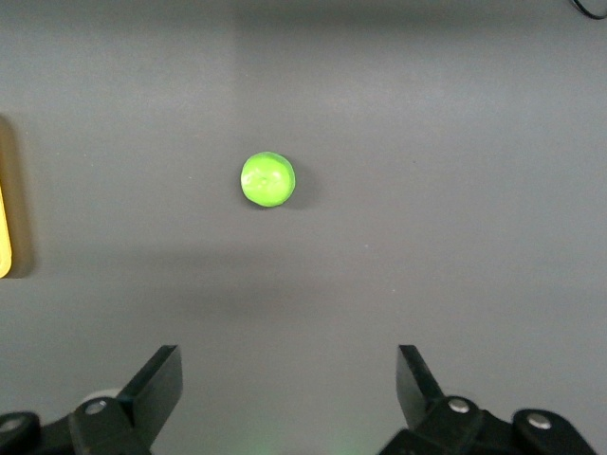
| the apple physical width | 7.6 cm |
